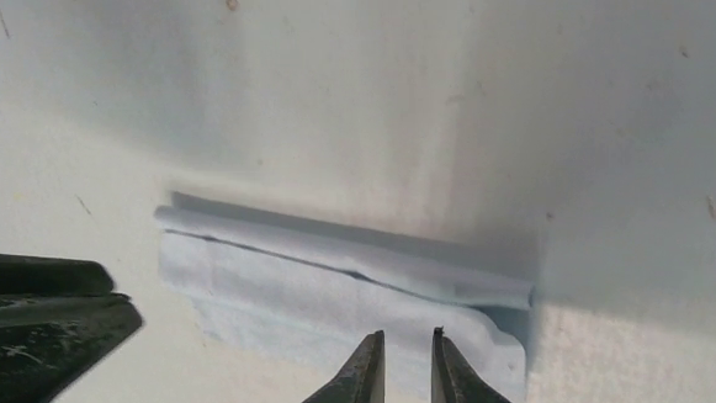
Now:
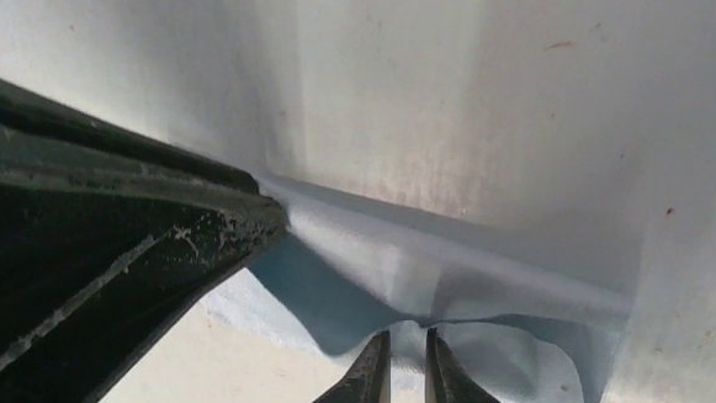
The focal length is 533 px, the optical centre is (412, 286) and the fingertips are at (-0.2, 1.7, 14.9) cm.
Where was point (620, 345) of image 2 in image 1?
[535, 323]
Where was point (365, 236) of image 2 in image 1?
[327, 252]
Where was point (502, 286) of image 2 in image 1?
[436, 285]
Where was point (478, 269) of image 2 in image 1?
[417, 273]
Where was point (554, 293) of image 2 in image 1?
[477, 287]
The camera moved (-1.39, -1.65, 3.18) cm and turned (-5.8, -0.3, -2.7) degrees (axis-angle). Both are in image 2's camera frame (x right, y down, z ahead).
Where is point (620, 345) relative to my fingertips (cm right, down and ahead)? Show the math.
Match in image 1: (535, 323)
Lens distortion: small
Corrected for the turn = (535, 323) rotated by (5.8, 0.3, 2.7) degrees = (537, 275)
Parallax in x = 537 − 620 = -83 px
Pixels from centre = 537 − 412 = 125 px
Depth = (focal length × move right − pixels from centre × move ahead) / parallax = (533 × (-1.39) − 125 × 3.18) / (-83) = (-740.87 − 397.5) / (-83) = -1138.37 / (-83) = 13.7 cm
Right of the camera = (x − centre x) × depth / focal length = (620 − 412) × 13.7 / 533 = 5.3 cm
Down from the camera = (y − centre y) × depth / focal length = (345 − 286) × 13.7 / 533 = 1.5 cm
Offset = (right, down, depth) − fingertips = (5.3, 1.5, 13.7) − (-0.2, 1.7, 14.9) = (5.5, -0.2, -1.2) cm
Between the fingers? no
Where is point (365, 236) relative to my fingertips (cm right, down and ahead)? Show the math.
Match in image 1: (327, 252)
Lens distortion: small
Corrected for the turn = (327, 252) rotated by (5.8, 0.3, 2.7) degrees = (332, 193)
Parallax in y = 193 − 236 = -43 px
Pixels from centre = 193 − 286 = -93 px
Depth = (focal length × move down − pixels from centre × move ahead) / parallax = (533 × (-1.65) − (-93) × 3.18) / (-43) = (-879.45 − (-295.74)) / (-43) = -583.71 / (-43) = 13.6 cm
Right of the camera = (x − centre x) × depth / focal length = (365 − 412) × 13.6 / 533 = -1.2 cm
Down from the camera = (y − centre y) × depth / focal length = (236 − 286) × 13.6 / 533 = -1.3 cm
Offset = (right, down, depth) − fingertips = (-1.2, -1.3, 13.6) − (-0.2, 1.7, 14.9) = (-1.0, -3.0, -1.3) cm
Between the fingers? no
